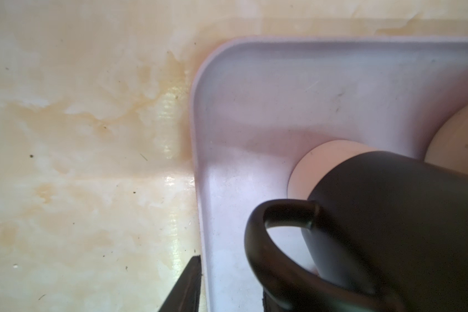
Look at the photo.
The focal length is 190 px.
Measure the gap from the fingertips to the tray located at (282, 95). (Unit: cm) 10 cm
